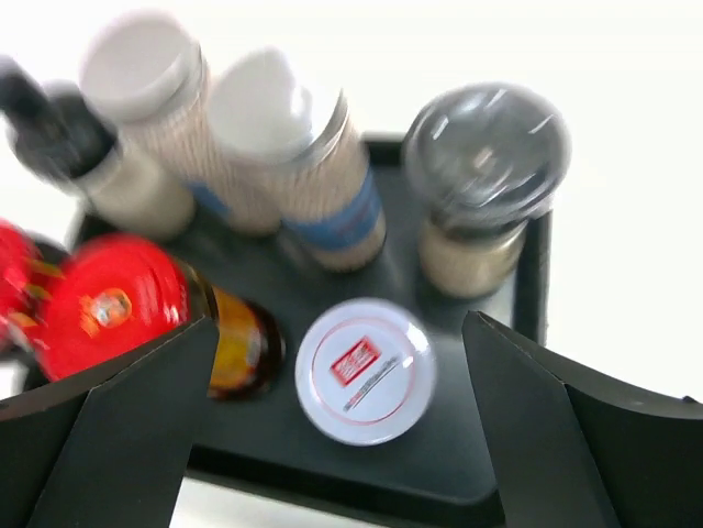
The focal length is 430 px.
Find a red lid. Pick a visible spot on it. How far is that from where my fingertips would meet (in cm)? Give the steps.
Where the fingertips would meet: at (338, 324), depth ≈ 14.9 cm
Red lid: at (121, 296), depth ≈ 17.1 cm
Forward = object depth - fingertip depth = 17.1 - 14.9 = 2.2 cm
Right of the fingertips ≈ -8.8 cm
Down from the fingertips ≈ -0.8 cm
Straight-line distance = √(forward² + right² + down²) = √(2.2² + (-8.8)² + (-0.8)²) = 9.1 cm
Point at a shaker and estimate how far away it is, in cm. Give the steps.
Pixel: (487, 153)
Edges: (425, 200), (563, 175)
Span in the image = √((563 - 425)² + (200 - 175)²) = 140 px
Real span ≈ 5.3 cm
Distance from the camera = focal length · real span / span in the image = 430 · 5.3 / 140 = 16.3 cm
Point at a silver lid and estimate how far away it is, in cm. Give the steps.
Pixel: (269, 109)
Edges: (238, 156), (298, 63)
Span in the image = √((298 - 238)² + (156 - 63)²) = 111 px
Real span ≈ 4.6 cm
Distance from the camera = focal length · real span / span in the image = 430 · 4.6 / 111 = 17.8 cm
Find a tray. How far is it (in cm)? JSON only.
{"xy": [431, 477], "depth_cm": 25.6}
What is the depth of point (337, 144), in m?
0.182
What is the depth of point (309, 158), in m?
0.175
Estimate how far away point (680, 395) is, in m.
0.245
